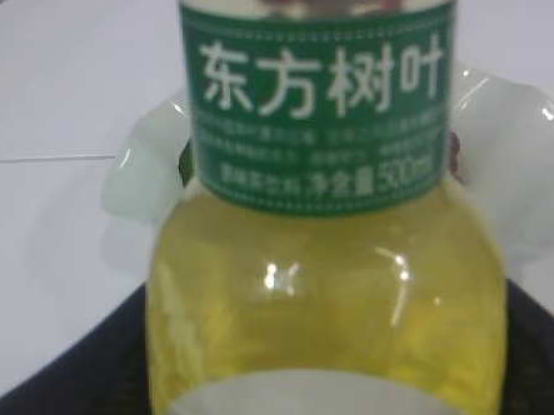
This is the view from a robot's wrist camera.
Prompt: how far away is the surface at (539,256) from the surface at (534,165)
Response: roughly 78 millimetres

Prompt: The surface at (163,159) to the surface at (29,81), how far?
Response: About 255 millimetres apart.

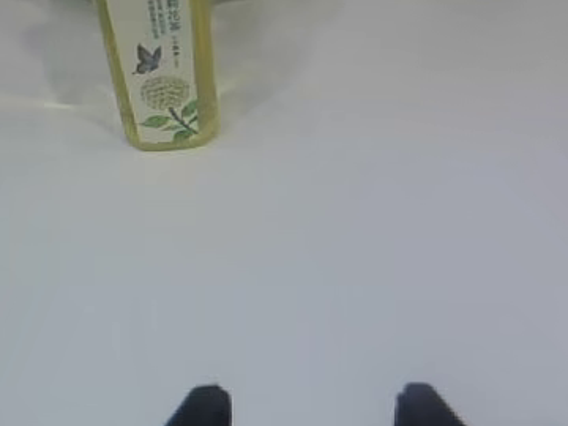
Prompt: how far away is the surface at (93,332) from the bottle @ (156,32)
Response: roughly 164 millimetres

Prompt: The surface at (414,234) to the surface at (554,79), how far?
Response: About 179 millimetres apart.

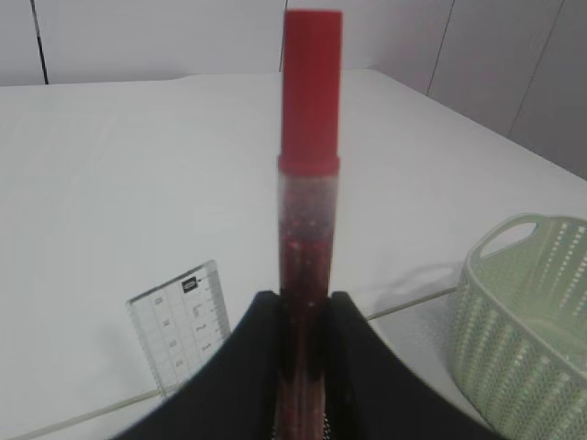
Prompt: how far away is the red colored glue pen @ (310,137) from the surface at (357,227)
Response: roughly 372 millimetres

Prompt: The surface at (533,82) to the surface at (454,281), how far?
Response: About 956 millimetres apart.

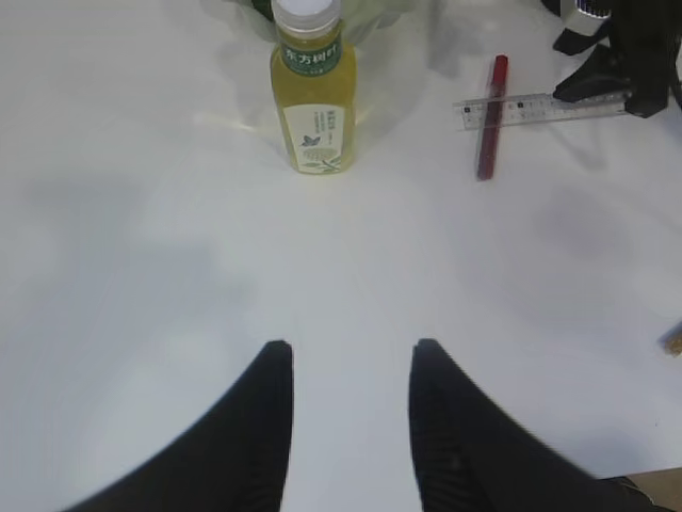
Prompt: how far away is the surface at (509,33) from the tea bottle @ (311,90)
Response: roughly 278 millimetres

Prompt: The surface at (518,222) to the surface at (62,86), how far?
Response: About 454 millimetres apart.

